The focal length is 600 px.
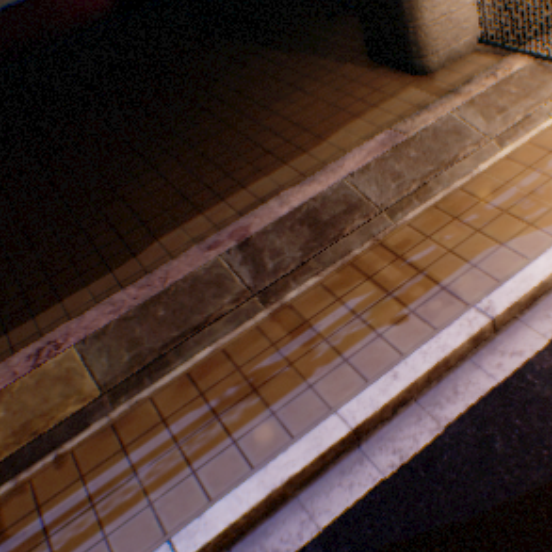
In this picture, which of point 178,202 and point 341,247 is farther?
point 178,202

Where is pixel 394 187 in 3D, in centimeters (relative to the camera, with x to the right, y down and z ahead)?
(132, -96, 649)

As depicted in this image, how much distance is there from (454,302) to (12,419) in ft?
13.3

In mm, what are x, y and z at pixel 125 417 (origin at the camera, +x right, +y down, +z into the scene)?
(-1257, 1239, 5540)

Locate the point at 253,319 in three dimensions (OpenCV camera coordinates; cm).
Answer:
(-18, 42, 589)

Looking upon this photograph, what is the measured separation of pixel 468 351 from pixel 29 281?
506cm

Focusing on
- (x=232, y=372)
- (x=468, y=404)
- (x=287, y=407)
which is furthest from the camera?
(x=232, y=372)

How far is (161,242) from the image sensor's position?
7.13 metres

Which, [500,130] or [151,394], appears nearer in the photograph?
[151,394]

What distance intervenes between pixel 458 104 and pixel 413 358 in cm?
371

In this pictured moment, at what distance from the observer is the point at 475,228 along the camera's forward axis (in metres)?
5.69

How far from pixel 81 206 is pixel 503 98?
5505mm

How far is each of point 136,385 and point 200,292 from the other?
1068 millimetres

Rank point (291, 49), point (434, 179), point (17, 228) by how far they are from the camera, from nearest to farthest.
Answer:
point (434, 179), point (17, 228), point (291, 49)

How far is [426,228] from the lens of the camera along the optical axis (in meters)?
5.96

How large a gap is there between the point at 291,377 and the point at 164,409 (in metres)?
1.14

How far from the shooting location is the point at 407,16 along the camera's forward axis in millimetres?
7535

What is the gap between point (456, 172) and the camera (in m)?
6.44

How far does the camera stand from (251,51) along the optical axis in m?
10.7

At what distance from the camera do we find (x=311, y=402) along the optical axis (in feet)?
16.0

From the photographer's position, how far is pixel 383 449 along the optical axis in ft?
14.9

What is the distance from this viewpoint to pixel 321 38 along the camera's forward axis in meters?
10.2

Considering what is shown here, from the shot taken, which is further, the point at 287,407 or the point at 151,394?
the point at 151,394
